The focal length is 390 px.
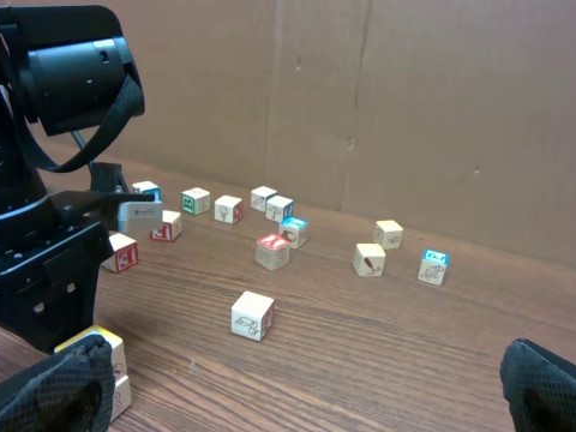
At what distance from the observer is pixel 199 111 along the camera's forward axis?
2.335ft

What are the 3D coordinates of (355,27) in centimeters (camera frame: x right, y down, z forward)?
(9.7, -26.9, 54.6)

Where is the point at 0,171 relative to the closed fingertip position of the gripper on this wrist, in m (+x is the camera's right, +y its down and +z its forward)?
(-0.162, -0.059, 0.127)

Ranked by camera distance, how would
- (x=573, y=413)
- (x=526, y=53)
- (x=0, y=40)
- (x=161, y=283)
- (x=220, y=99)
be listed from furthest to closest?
(x=220, y=99) > (x=526, y=53) > (x=161, y=283) > (x=0, y=40) > (x=573, y=413)

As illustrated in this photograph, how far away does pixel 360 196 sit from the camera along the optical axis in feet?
2.071

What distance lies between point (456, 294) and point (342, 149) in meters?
0.283

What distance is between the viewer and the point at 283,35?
1.946 ft

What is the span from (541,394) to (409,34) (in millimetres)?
542

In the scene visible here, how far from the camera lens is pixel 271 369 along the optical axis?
334 mm

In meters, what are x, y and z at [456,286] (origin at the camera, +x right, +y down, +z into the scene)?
(0.210, 0.087, 0.470)

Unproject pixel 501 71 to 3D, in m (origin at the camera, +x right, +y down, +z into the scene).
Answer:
(0.282, -0.192, 0.492)

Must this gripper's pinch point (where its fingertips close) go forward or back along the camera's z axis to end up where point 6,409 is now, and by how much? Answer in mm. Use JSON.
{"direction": "back", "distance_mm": 28}

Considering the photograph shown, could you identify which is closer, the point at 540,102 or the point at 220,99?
the point at 540,102

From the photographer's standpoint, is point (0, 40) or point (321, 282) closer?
point (0, 40)

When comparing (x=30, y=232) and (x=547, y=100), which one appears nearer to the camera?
(x=30, y=232)

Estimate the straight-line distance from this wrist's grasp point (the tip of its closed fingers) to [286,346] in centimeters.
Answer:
27.9

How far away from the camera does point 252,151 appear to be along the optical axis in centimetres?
68.9

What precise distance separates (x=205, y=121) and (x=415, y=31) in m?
0.385

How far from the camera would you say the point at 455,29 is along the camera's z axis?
1.630 ft

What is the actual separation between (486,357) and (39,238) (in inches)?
14.97

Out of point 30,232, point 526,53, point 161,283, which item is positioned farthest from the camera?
point 526,53

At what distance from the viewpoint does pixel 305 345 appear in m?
0.363

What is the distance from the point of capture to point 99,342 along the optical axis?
0.308ft

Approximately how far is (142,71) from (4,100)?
1.867 ft

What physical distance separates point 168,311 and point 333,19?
449 millimetres

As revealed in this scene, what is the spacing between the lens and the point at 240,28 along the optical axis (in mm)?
621

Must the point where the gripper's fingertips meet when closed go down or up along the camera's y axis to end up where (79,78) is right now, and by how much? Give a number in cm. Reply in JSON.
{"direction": "up", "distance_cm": 11.1}
